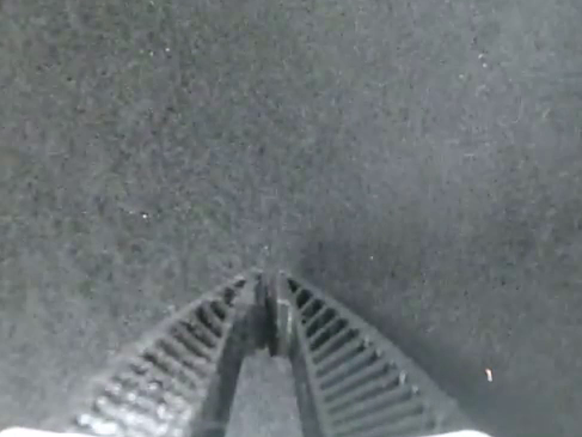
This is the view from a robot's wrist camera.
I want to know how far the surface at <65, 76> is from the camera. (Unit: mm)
The camera is 159 mm from the surface at <65, 76>.
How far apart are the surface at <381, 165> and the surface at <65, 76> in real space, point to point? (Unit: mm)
96 mm or so.
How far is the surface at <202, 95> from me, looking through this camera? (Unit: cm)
Maybe 15.4 cm.
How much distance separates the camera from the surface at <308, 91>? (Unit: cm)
15.1 cm or so.
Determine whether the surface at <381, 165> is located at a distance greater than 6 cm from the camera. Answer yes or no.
yes
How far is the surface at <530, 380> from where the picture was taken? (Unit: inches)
5.5 in.
